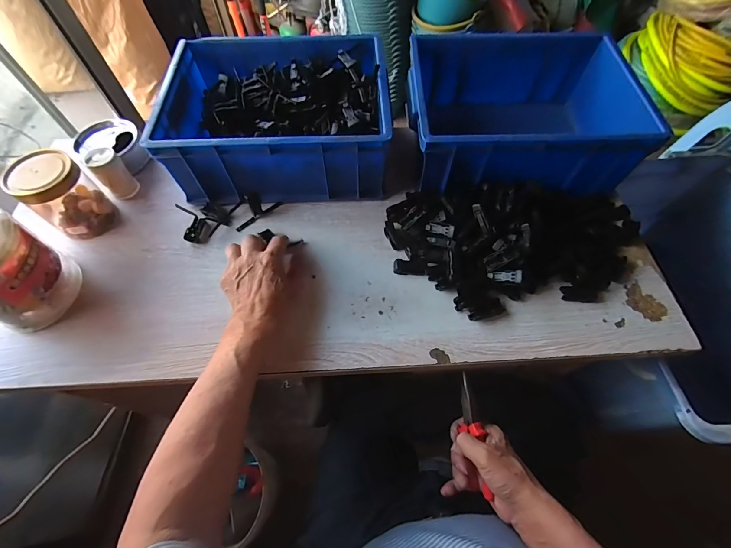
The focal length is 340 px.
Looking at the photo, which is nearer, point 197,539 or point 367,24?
point 197,539

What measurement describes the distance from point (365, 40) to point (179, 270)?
480 millimetres

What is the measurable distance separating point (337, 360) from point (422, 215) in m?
0.251

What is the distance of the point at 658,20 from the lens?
135.5cm

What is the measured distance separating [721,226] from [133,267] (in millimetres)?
1112

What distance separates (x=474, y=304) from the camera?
18.55 inches

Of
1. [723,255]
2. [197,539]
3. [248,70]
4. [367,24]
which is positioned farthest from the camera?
[367,24]

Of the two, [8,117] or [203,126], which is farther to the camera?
[8,117]

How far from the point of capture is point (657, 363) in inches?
19.18

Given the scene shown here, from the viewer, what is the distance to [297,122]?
0.556m

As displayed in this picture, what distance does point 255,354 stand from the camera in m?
0.394

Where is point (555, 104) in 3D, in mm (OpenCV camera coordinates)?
(360, -321, 648)

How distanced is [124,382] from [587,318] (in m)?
0.616

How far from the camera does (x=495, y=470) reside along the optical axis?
15.28 inches

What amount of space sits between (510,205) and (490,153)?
76 millimetres

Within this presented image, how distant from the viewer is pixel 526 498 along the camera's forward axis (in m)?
0.375

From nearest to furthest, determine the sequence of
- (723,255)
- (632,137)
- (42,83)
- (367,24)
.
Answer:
(632,137) < (723,255) < (367,24) < (42,83)

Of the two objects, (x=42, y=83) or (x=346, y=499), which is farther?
(x=42, y=83)

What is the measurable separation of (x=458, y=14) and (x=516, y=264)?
121.6 centimetres

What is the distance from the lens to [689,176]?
27.75 inches

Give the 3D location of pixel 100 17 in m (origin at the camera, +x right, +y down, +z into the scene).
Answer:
(-1.055, -1.017, 1.359)

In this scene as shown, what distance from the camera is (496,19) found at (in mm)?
1308

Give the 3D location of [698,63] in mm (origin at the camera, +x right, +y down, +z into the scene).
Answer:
(1258, -794, 1296)
